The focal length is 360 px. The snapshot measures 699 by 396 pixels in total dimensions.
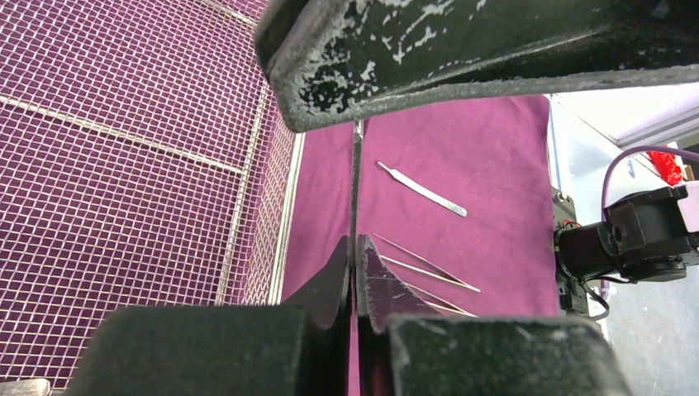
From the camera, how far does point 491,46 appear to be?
61 mm

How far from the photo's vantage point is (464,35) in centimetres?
5.7

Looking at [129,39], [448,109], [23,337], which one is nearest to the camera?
[23,337]

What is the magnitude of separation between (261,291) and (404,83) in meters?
0.179

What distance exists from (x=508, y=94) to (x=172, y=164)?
0.245 metres

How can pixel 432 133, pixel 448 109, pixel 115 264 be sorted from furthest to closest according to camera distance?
pixel 448 109
pixel 432 133
pixel 115 264

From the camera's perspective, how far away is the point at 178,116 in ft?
0.883

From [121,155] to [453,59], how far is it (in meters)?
0.249

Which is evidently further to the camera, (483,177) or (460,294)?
(483,177)

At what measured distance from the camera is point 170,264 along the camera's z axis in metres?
0.235

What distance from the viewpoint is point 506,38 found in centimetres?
6.0

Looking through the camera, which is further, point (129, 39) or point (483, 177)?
point (483, 177)

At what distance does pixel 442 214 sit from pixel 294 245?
0.567 feet

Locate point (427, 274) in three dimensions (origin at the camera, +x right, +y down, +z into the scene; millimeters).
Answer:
(74, 72, 339)

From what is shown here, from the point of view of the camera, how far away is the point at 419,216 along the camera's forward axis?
0.361 metres

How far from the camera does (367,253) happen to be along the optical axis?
0.119 metres

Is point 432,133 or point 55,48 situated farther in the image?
point 432,133

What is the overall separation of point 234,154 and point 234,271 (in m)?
0.091

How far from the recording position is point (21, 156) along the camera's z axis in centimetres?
21.3

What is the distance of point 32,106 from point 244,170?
0.134m

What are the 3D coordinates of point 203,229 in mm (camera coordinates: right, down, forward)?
(-102, 22, 251)

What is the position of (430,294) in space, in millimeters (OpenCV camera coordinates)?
(76, 90, 330)

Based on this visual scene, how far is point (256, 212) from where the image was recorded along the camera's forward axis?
27.4 centimetres
